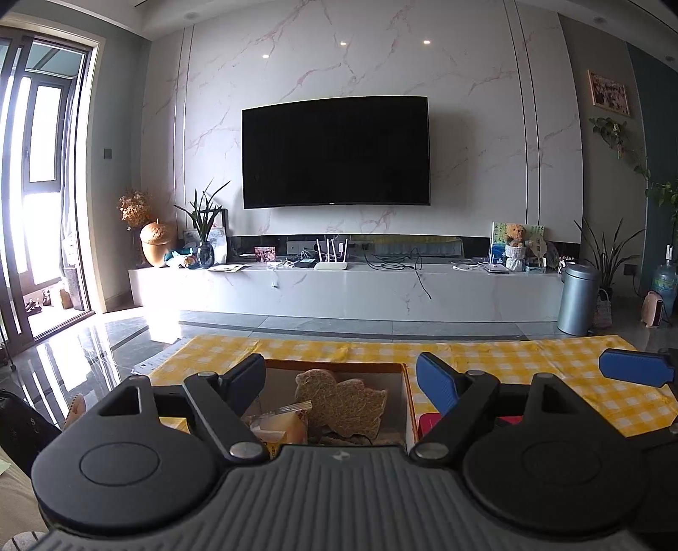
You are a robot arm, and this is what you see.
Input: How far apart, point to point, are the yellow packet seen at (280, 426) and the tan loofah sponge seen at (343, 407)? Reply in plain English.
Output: It's about 0.08 meters.
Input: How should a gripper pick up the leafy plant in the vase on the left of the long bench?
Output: Grip the vase gently around its body and keep it upright, without squeezing the leaves.
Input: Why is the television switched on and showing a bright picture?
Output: The television's screen is actually dark, with no picture showing.
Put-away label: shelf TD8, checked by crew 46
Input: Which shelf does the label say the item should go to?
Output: The label says it should go to shelf TD8.
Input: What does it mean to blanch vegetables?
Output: Boil briefly, then cool in ice water
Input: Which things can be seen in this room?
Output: Television, long white bench, router, plants, checked cloth, open box, bin
